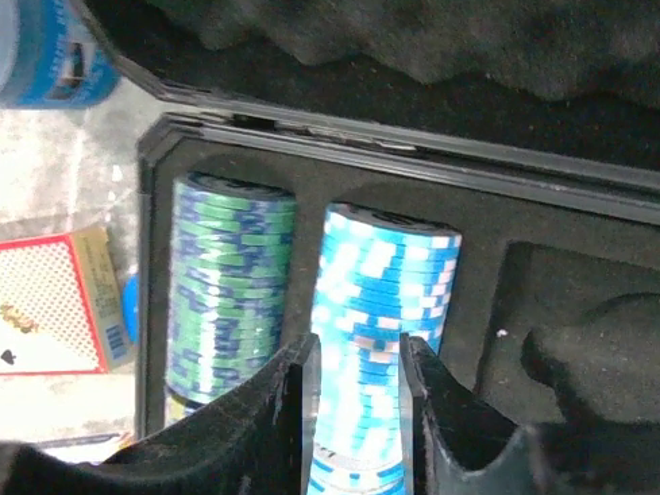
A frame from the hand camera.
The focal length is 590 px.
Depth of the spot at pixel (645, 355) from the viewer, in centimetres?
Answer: 16.3
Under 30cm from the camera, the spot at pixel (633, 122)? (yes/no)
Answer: yes
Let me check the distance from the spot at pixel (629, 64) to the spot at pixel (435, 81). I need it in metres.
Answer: 0.047
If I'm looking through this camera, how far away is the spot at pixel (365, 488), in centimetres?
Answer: 17.1
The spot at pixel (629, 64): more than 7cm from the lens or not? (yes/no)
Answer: yes
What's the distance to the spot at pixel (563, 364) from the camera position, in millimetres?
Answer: 172
